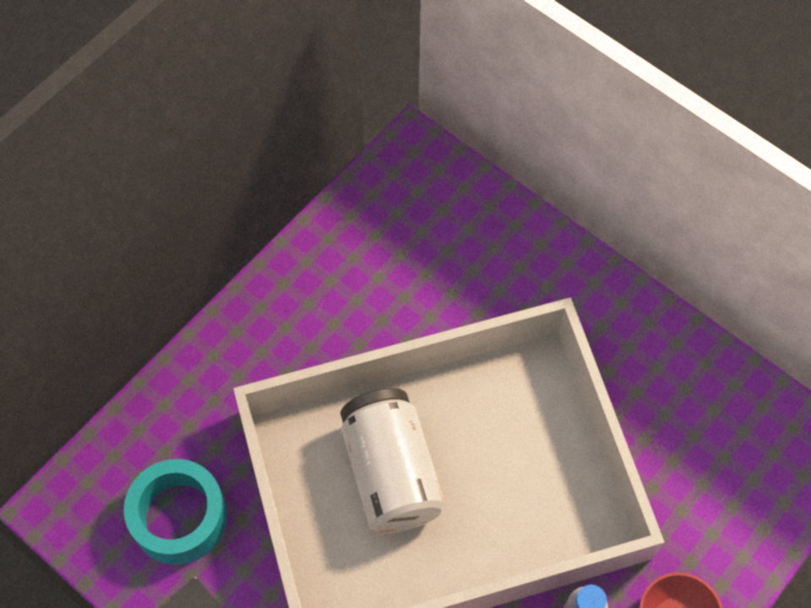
What depth would a depth sensor at the camera report for the jar located at x=390, y=461 in m? Answer: 1.41 meters
Where along the depth axis is the spot at x=427, y=219, counting from the camera in m? Answer: 1.63 meters
0.7 meters: is the spot at x=36, y=540 farther than that from the camera? Answer: yes
Depth reading at the spot at x=160, y=379 in m? Answer: 1.54 meters
Less than 1 meter from the camera: is that where the spot at x=272, y=469 is? Answer: no
What distance is the spot at x=428, y=556 from the camera at in m? Answer: 1.45 meters
